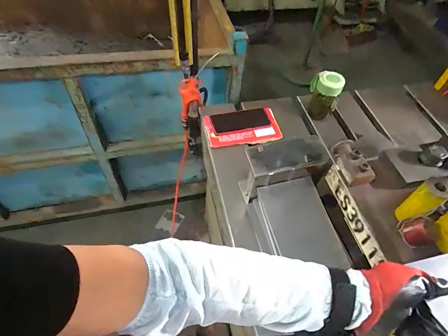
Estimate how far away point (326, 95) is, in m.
0.782
